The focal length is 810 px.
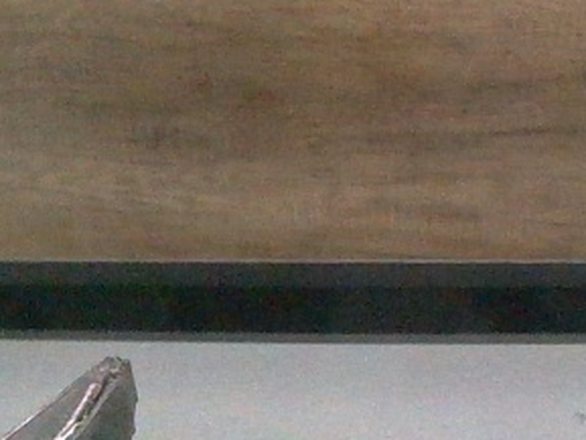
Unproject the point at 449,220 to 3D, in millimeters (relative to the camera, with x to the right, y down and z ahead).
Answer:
(153, 0, 781)

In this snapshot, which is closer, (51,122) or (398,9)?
(398,9)

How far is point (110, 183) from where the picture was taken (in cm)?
80.3

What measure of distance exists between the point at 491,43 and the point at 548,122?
9.5cm

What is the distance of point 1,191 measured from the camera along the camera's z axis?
82.4cm

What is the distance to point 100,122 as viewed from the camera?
771 mm

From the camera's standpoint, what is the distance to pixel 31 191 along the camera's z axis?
82.0 cm

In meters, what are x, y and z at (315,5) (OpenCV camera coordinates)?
(0.020, -0.181, 0.679)

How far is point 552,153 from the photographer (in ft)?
2.392

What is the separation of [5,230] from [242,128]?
0.907 ft

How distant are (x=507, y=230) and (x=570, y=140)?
0.111 m

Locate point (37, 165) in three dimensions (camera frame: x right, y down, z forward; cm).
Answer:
(-24.1, -5.3, 80.4)

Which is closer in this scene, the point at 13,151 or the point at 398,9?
the point at 398,9

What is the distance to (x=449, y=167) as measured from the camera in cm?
75.0

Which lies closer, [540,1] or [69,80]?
[540,1]

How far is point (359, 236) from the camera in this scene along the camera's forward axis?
80.3 centimetres

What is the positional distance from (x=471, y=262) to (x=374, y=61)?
0.773ft

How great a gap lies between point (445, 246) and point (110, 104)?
346 millimetres

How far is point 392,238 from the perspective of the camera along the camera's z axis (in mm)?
801

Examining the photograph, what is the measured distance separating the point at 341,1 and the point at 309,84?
8.3 cm

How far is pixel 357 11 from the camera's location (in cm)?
67.7
